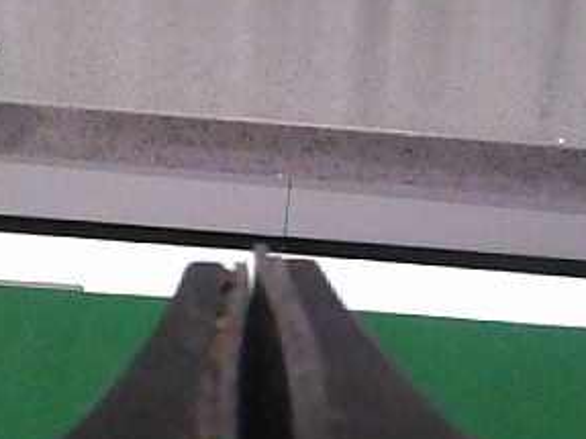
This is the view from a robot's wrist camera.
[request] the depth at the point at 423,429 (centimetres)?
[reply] It's roughly 8.3 cm from the lens.
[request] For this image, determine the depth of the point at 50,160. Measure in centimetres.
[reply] Somewhere near 65.6 cm.
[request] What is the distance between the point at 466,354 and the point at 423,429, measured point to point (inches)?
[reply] Around 15.5 in, point to point.
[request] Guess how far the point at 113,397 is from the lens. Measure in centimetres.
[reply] 8.7 cm from the camera.
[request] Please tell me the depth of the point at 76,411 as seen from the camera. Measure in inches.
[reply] About 16.2 in.
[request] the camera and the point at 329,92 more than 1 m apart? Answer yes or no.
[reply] no
